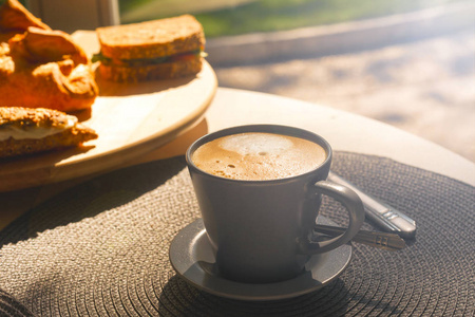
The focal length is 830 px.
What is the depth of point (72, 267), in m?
0.548
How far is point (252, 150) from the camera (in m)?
0.540
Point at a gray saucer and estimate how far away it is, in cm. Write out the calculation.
Pixel: (208, 279)
Edges: (170, 260), (337, 275)
Size in the image = √((337 - 170)² + (275 - 260)²) = 168 px
Physical size ≈ 10.5 cm
Depth = focal length × physical size / size in the image = 830 × 10.5 / 168 = 51.9 cm
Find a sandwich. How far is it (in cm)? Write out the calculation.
Pixel: (151, 50)
Edges: (93, 58), (204, 42)
Size in the image = √((204 - 93)² + (58 - 42)²) = 112 px
Physical size ≈ 12.1 cm
Depth = focal length × physical size / size in the image = 830 × 12.1 / 112 = 89.7 cm
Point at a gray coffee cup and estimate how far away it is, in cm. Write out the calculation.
Pixel: (268, 213)
Edges: (201, 211), (363, 218)
Size in the image = √((363 - 201)² + (218 - 211)²) = 162 px
Physical size ≈ 10.0 cm
Depth = focal length × physical size / size in the image = 830 × 10.0 / 162 = 51.2 cm
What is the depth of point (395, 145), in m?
0.759
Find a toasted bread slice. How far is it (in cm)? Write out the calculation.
Pixel: (152, 38)
Edges: (100, 43), (204, 34)
Size in the image = √((204 - 100)² + (43 - 34)²) = 104 px
Physical size ≈ 11.5 cm
Depth = focal length × physical size / size in the image = 830 × 11.5 / 104 = 91.8 cm
